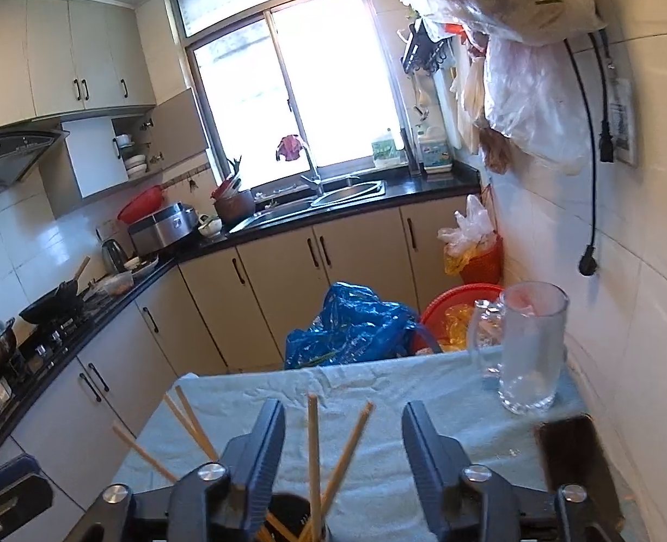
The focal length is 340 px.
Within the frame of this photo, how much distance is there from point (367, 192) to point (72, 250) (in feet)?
5.18

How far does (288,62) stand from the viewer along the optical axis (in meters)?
1.69

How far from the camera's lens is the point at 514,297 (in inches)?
13.58

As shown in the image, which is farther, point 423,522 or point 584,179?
point 584,179

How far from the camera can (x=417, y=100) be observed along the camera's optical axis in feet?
4.90

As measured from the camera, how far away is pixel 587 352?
1.660 ft

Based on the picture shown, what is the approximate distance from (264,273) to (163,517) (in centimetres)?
148.7

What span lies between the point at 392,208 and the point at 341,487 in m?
1.14

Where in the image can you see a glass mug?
[531, 348]

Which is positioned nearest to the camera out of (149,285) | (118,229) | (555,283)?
(555,283)

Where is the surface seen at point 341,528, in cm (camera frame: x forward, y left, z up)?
(27.3, -0.7, -26.6)

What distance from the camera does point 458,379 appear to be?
0.43 metres

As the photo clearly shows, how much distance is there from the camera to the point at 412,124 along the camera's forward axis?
1.59m

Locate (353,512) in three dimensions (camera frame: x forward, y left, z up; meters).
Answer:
(0.289, -0.020, -0.256)

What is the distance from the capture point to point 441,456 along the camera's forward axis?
8.4 cm

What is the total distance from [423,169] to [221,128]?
1247mm

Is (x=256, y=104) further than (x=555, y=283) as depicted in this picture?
Yes

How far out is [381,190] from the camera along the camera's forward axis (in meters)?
1.45
